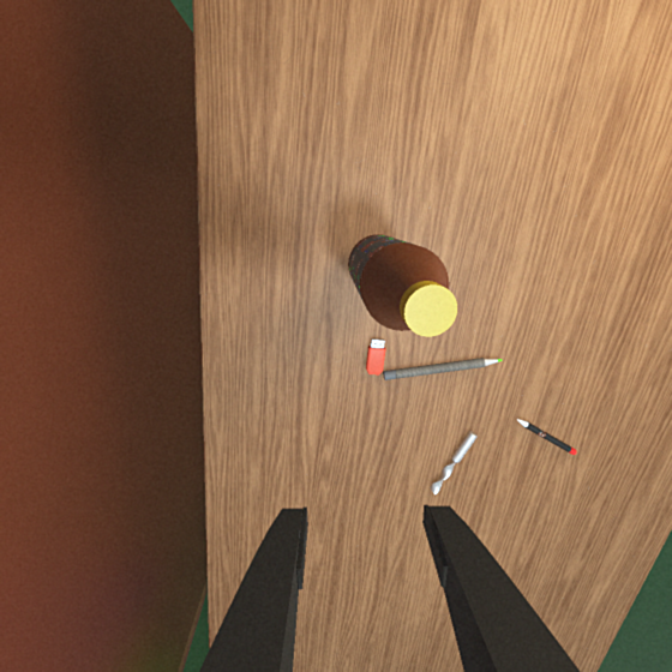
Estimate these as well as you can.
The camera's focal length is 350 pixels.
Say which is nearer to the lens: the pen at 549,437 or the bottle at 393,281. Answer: The bottle.
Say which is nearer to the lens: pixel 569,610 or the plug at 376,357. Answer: The plug at 376,357.
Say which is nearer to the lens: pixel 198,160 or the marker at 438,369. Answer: Pixel 198,160.
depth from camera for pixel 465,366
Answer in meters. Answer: About 0.424 m.
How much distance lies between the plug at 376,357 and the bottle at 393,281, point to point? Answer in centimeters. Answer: About 19.9 cm.
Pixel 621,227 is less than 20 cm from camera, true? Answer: Nope.
